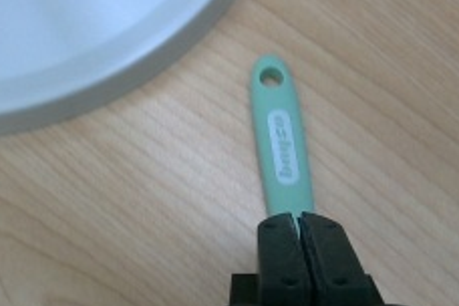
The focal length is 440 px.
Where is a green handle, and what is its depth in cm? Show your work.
Position in the image: (278, 127)
Edges: (255, 140), (303, 132)
Span in pixels = √((303 - 255)² + (140 - 132)²) = 49 px
Real span ≈ 1.5 cm
Distance from the camera = focal length · real span / span in pixels = 440 · 1.5 / 49 = 13.5 cm
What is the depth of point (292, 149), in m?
0.135
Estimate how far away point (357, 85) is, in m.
0.147
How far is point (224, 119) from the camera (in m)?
0.143
